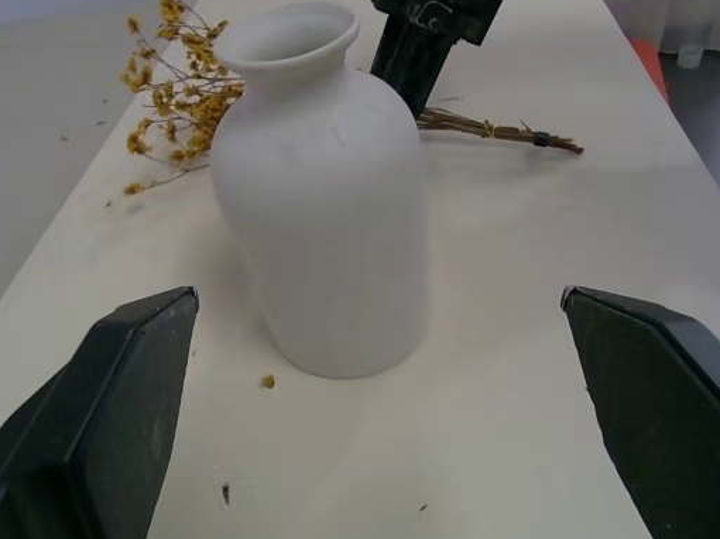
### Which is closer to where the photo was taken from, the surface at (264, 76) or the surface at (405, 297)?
The surface at (264, 76)

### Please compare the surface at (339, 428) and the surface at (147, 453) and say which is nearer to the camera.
The surface at (147, 453)

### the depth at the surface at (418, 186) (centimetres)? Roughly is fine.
21 cm

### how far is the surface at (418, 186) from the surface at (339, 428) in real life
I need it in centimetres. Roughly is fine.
10 cm

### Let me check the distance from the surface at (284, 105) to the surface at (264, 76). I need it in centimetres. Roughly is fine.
1 cm

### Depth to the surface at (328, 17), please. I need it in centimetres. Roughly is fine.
19 cm

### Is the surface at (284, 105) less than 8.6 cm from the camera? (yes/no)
No

